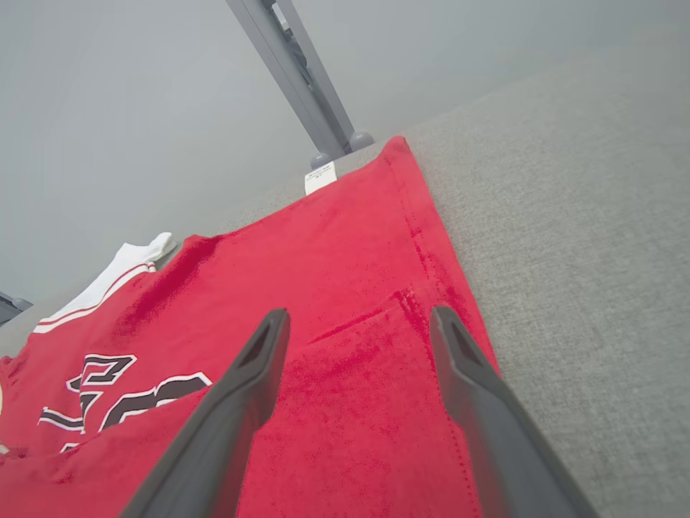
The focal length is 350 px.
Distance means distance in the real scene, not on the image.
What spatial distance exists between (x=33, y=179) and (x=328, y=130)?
1.866ft

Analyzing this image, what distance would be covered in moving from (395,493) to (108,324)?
9.17 inches

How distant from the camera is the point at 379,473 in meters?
0.117

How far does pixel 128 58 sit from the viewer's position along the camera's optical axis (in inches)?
20.80

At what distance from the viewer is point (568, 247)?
0.480 feet

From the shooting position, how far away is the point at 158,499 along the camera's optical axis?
0.173 ft

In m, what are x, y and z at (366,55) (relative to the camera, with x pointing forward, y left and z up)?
(0.516, -0.031, 0.284)

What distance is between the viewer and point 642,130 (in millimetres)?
173

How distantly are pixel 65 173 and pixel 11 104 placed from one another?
0.128 m

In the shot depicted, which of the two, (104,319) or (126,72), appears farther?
(126,72)

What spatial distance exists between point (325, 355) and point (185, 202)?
2.111 feet

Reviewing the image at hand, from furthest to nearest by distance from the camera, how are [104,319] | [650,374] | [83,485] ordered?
[104,319] > [83,485] > [650,374]

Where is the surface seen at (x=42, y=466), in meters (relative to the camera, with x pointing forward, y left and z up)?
(0.184, 0.167, -0.114)

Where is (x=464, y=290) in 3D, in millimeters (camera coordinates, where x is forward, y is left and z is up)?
(149, -51, -13)

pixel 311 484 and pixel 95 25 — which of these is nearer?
pixel 311 484

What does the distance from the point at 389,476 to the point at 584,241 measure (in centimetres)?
12.2

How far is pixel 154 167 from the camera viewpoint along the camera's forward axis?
65.5cm

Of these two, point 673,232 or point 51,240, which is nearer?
point 673,232

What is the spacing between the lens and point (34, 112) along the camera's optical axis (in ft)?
1.926

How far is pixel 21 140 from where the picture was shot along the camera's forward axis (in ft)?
2.041

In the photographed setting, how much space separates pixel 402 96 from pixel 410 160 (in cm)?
37.5

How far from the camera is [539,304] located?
13.5 cm

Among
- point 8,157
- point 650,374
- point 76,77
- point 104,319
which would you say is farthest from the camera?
point 8,157
